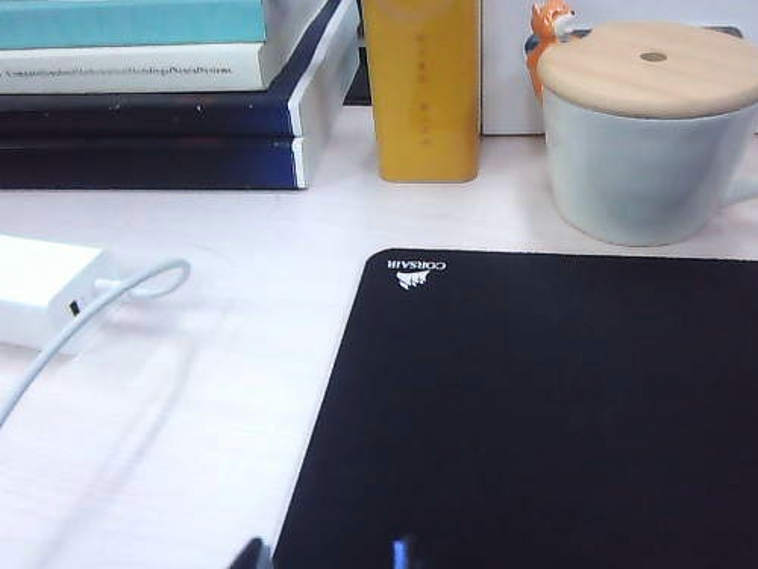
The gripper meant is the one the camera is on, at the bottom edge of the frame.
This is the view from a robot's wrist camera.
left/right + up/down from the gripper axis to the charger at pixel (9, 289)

left: 16.0 cm; down: 7.8 cm

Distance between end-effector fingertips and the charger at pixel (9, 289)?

25.5 cm

